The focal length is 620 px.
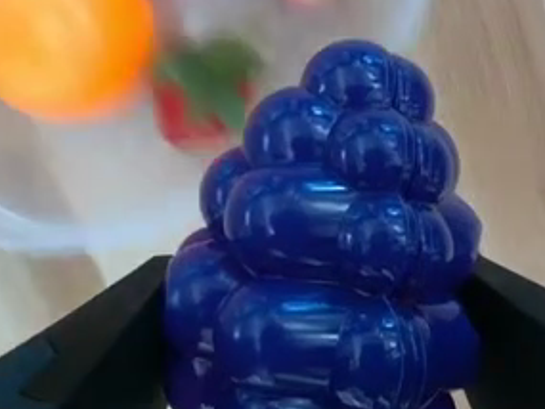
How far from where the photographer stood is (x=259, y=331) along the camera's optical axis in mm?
74

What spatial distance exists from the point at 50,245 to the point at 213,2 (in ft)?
0.351

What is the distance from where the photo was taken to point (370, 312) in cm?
7.5

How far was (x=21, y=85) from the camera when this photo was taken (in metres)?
0.166

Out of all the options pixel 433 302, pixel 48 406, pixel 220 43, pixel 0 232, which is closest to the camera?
pixel 48 406

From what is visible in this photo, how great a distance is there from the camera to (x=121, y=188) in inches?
8.78

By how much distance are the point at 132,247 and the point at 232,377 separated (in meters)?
0.158

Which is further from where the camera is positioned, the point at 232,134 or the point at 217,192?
the point at 232,134

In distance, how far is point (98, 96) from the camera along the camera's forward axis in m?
0.170

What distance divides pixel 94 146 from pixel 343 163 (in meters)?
0.160

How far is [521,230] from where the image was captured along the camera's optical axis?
8.32 inches

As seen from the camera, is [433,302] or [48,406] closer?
[48,406]

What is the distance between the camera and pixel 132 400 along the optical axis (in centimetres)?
7.9

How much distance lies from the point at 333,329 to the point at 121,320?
0.027 metres

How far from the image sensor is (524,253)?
0.213 meters

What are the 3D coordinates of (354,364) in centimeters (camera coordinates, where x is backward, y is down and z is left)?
(-7.4, 1.9, -1.0)

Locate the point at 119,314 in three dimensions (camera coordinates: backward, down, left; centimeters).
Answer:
(-8.1, 1.4, 2.0)

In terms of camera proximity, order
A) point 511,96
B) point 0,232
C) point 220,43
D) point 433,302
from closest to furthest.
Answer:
1. point 433,302
2. point 220,43
3. point 511,96
4. point 0,232

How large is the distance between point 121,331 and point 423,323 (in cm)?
3.8

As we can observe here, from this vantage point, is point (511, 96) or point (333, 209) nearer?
point (333, 209)

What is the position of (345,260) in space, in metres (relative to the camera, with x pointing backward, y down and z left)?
(-0.075, 0.007, -0.009)

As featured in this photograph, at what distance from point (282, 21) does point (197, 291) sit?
13.9cm

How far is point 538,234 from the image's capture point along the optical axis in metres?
0.211
